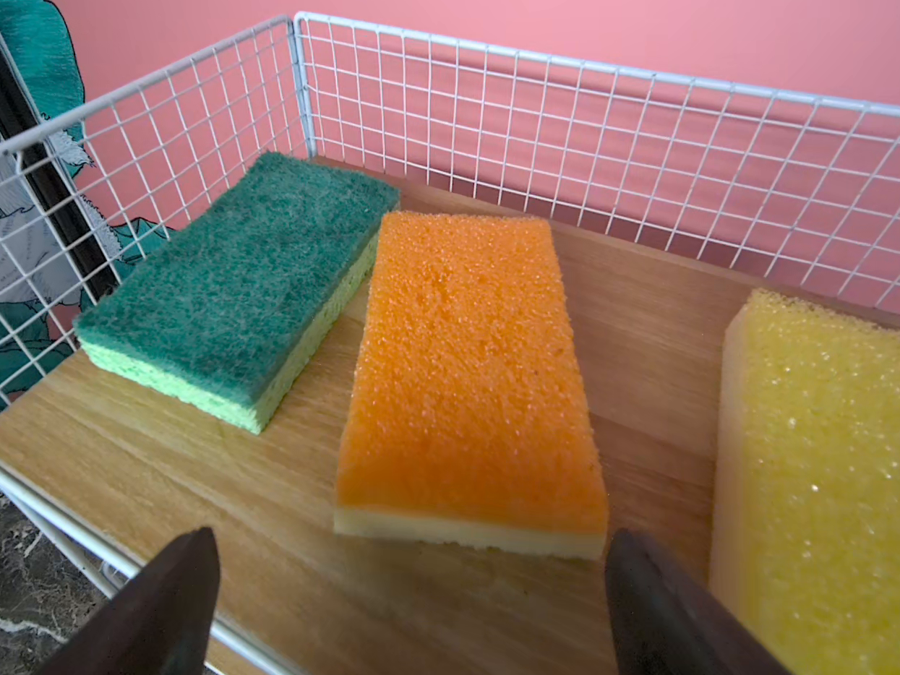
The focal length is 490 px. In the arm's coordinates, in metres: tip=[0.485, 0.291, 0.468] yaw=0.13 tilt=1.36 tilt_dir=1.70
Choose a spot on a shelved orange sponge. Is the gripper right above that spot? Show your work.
Shelved orange sponge: at (468, 452)
Going straight down, the gripper lands at: (405, 628)
Offset right in the picture ~ 0.017 m
Offset up in the picture ~ 0.031 m
Picture right, in the arm's axes = (cos(yaw), sin(yaw)) = (cos(0.13), sin(0.13)) = (0.992, 0.130)
Picture up, in the arm's axes = (-sin(yaw), cos(yaw)) = (-0.130, 0.992)
Move = offset right * picture right + offset up * picture up = 0.017 * (0.992, 0.130) + 0.031 * (-0.130, 0.992) = (0.013, 0.033) m
New position = tip + move = (0.485, 0.291) + (0.013, 0.033) = (0.498, 0.324) m
Length of the move = sqrt(0.013**2 + 0.033**2) = 0.035 m
Lined up (within 0.02 m)? 0.035 >= 0.02, so no
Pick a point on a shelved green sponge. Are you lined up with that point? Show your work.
Shelved green sponge: at (223, 313)
Going straight down, the gripper lands at: (405, 628)
Offset right in the picture ~ -0.059 m
Offset up in the picture ~ 0.078 m
Picture right, in the arm's axes = (cos(yaw), sin(yaw)) = (cos(0.13), sin(0.13)) = (0.992, 0.130)
Picture up, in the arm's axes = (-sin(yaw), cos(yaw)) = (-0.130, 0.992)
Move = offset right * picture right + offset up * picture up = -0.059 * (0.992, 0.130) + 0.078 * (-0.130, 0.992) = (-0.069, 0.070) m
New position = tip + move = (0.485, 0.291) + (-0.069, 0.070) = (0.416, 0.361) m
Length of the move = sqrt((-0.069)**2 + 0.070**2) = 0.098 m
Lined up (within 0.02 m)? 0.098 >= 0.02, so no
